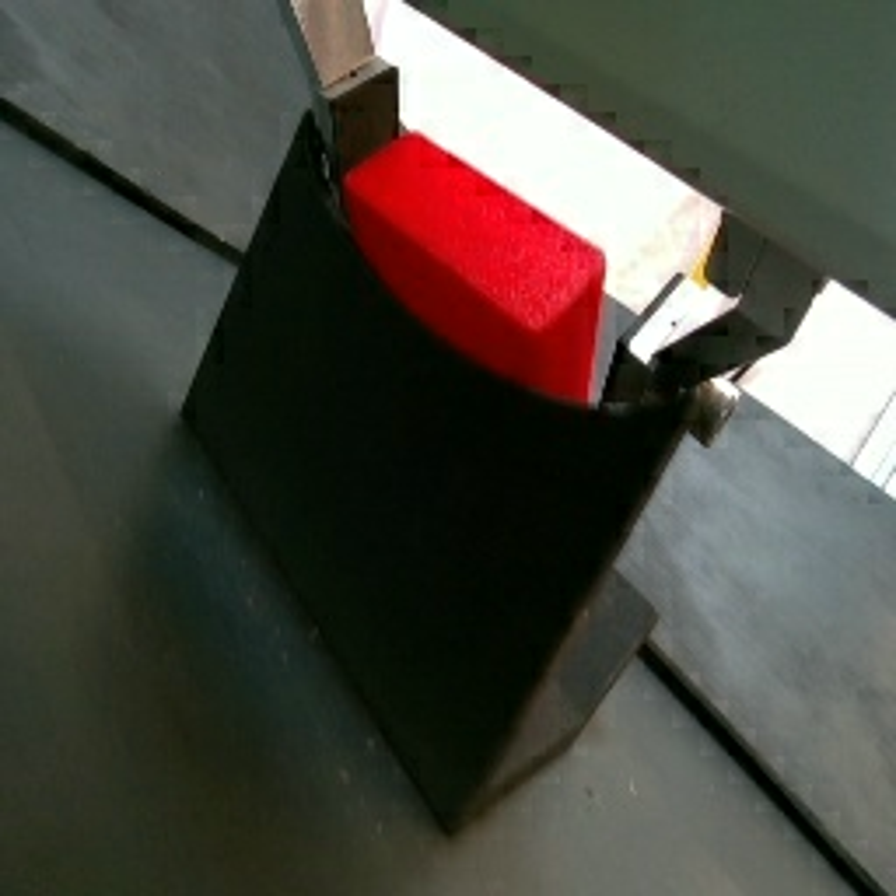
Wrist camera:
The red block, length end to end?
~0.067 metres

